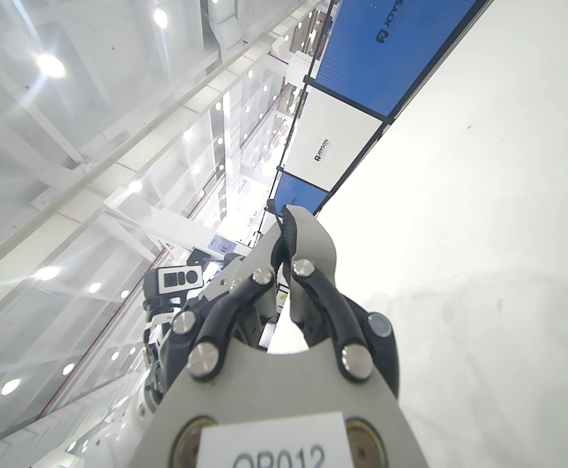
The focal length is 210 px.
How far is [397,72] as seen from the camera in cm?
180.5

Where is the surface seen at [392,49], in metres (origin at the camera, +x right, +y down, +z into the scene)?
(0.895, -1.490, 1.699)

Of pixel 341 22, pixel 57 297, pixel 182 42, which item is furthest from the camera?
pixel 182 42

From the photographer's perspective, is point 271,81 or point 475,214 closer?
point 475,214

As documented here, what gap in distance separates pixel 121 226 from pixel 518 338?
719.7cm

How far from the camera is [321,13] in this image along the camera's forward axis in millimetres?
8047

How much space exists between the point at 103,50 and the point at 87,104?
120.4 centimetres

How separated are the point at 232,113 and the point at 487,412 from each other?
8.304 m

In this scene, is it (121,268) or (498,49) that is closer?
(498,49)

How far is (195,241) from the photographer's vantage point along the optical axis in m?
4.893

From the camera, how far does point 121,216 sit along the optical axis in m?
4.617

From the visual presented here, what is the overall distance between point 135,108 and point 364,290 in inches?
286.64

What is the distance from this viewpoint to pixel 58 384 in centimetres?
519.7

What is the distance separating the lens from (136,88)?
16.774 ft

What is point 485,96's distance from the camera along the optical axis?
7.58 inches

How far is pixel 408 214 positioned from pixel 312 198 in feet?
10.654

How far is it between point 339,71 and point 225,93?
19.237ft

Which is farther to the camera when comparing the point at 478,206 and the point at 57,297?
the point at 57,297

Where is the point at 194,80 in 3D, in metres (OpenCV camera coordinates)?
(-2.971, -4.629, 6.369)

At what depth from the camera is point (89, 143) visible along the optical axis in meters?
4.738

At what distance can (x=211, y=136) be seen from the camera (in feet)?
23.035

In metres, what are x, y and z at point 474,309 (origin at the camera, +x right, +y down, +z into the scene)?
(0.116, 0.053, 0.123)

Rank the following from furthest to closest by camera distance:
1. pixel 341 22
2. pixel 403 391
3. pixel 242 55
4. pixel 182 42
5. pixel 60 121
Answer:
1. pixel 242 55
2. pixel 182 42
3. pixel 60 121
4. pixel 341 22
5. pixel 403 391
